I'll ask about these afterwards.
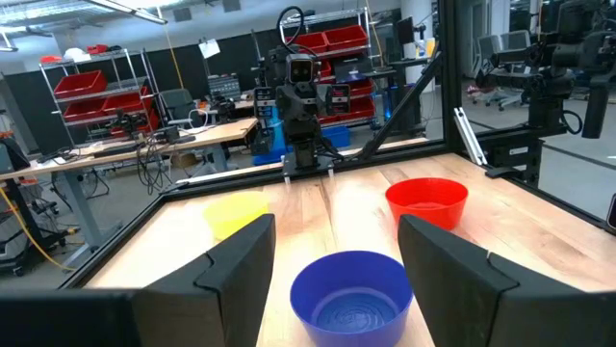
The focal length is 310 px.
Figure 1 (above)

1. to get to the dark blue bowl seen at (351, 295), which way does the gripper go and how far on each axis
3.5 centimeters to the right, 19.0 centimeters down and 18.7 centimeters forward.
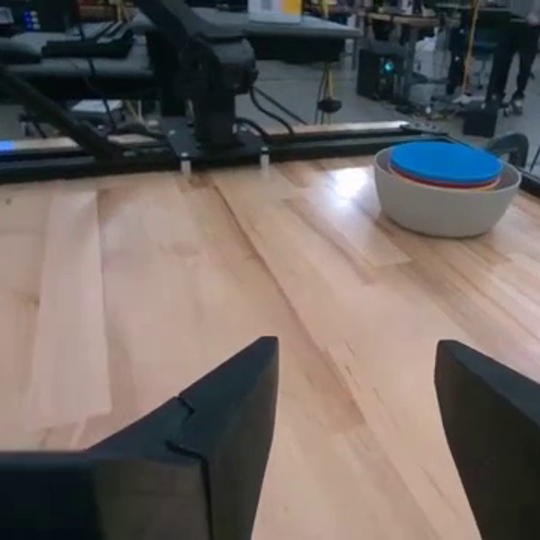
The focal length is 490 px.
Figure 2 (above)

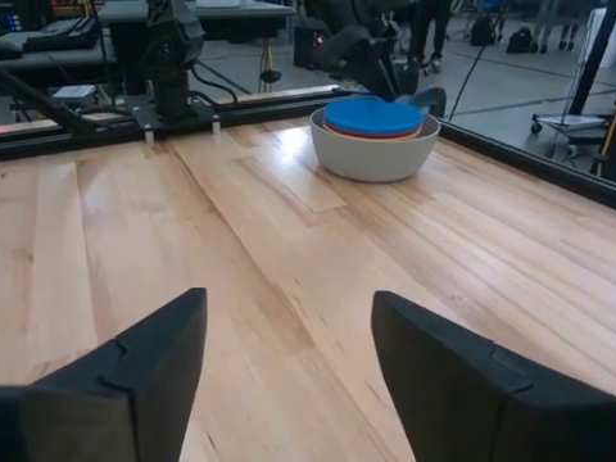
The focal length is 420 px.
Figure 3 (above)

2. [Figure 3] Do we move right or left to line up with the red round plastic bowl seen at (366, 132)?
Pretty sure it's right.
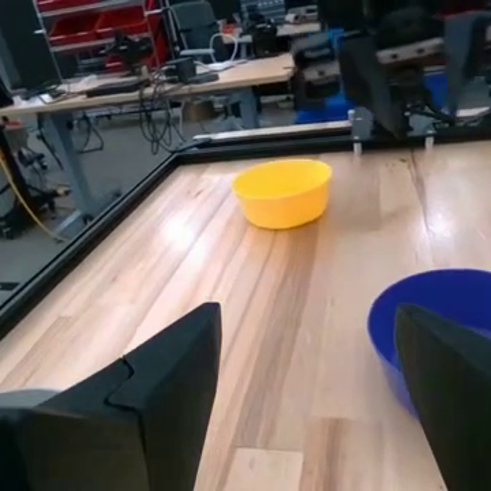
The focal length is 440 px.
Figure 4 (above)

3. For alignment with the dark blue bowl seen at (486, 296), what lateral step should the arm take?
Roughly 13.7 centimeters to the right for the dark blue bowl seen at (486, 296).
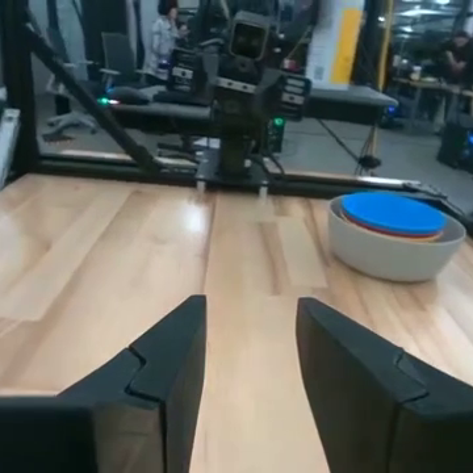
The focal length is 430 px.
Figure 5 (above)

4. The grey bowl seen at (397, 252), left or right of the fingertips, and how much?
Something like 18.3 centimeters to the right.
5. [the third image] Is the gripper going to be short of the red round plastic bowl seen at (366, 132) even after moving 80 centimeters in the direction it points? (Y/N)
N
